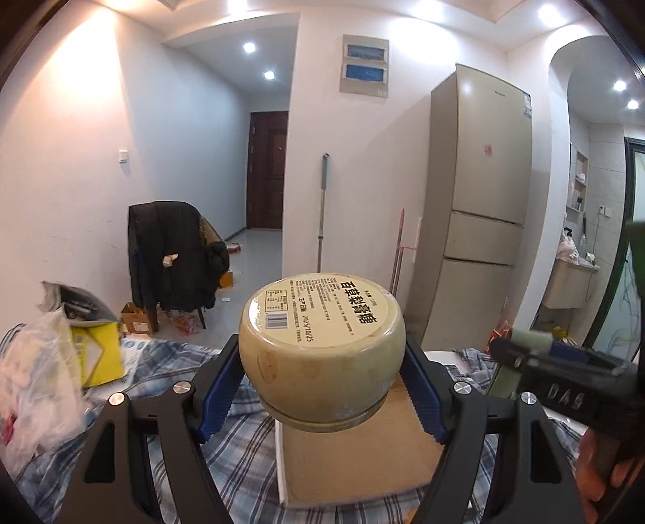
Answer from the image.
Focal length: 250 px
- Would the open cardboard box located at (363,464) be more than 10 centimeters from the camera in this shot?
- yes
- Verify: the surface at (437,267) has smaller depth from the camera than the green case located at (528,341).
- no
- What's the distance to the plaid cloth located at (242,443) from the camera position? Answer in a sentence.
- The distance from the camera to the plaid cloth located at (242,443) is 25.8 centimeters.
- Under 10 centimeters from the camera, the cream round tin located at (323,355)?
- yes
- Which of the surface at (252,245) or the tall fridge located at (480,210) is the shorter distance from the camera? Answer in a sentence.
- Looking at the surface at (252,245) and the tall fridge located at (480,210), the camera sits closer to the tall fridge located at (480,210).
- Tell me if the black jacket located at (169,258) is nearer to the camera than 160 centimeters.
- yes
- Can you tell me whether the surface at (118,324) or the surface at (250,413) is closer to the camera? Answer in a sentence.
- Between the surface at (118,324) and the surface at (250,413), the one that comes first in depth is the surface at (250,413).
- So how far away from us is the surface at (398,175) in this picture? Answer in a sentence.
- Along the camera's viewing axis, the surface at (398,175) is 149.8 centimeters out.
